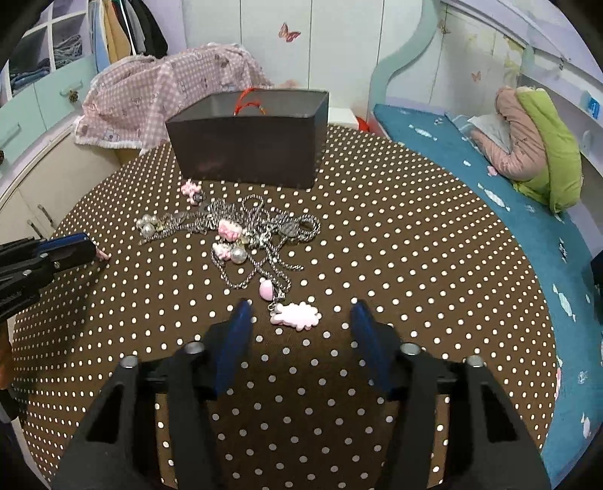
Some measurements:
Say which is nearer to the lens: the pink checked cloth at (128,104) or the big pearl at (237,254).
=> The big pearl.
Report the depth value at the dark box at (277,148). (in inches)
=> About 6.8 in.
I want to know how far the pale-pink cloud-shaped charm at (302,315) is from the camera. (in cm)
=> About 12.2 cm.
